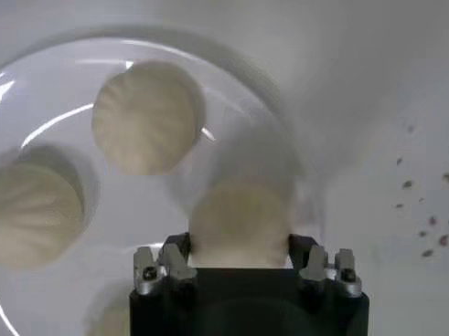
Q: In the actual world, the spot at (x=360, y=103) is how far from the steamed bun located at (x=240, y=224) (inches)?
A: 6.0 in
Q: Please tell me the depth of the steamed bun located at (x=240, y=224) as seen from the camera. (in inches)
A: 8.7 in
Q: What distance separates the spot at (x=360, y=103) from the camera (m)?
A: 0.262 m
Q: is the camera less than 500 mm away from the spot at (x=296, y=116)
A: yep
